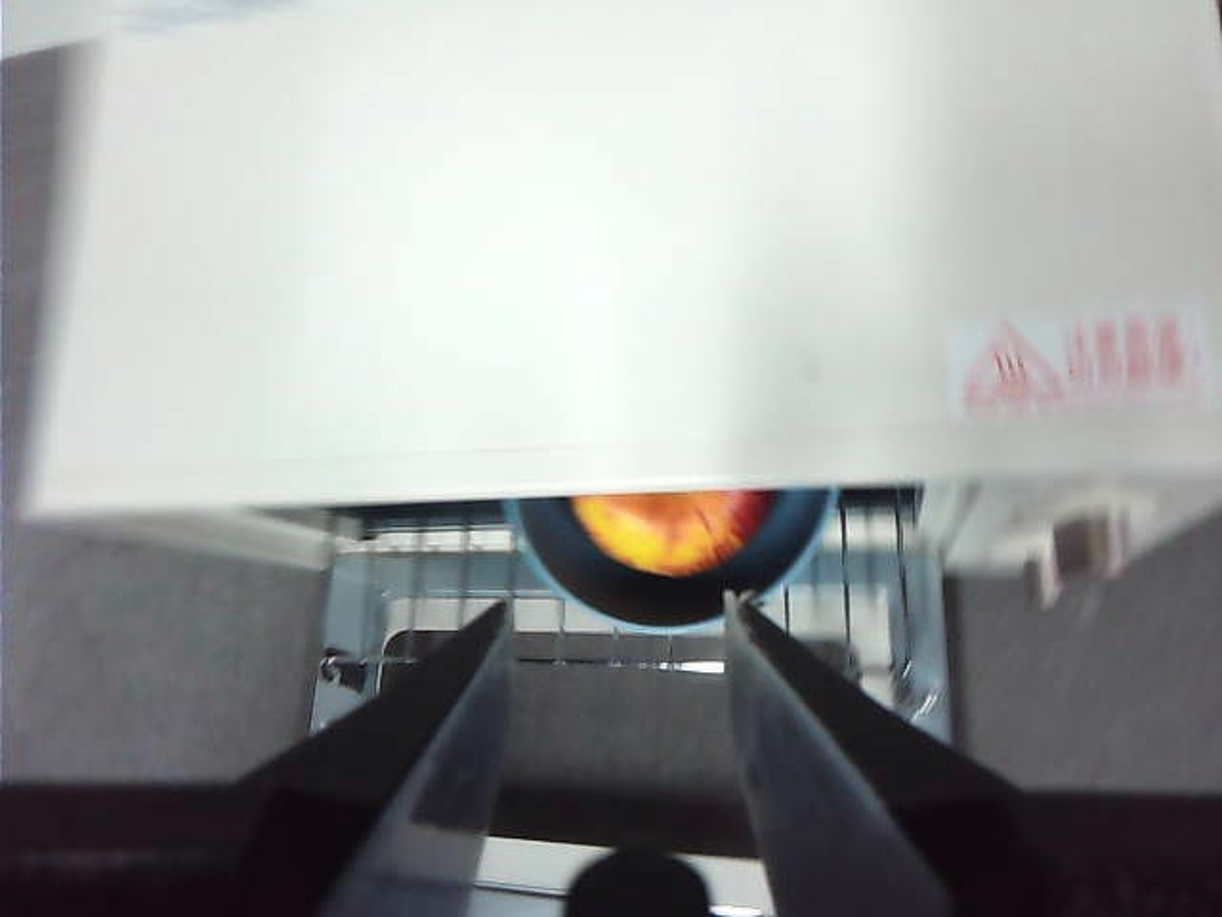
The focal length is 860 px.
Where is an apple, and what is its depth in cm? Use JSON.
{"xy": [669, 528], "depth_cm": 28.7}
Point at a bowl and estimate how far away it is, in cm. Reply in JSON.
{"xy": [661, 600], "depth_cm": 30.1}
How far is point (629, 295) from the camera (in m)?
0.24
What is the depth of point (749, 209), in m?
0.23
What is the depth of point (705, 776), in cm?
39.8
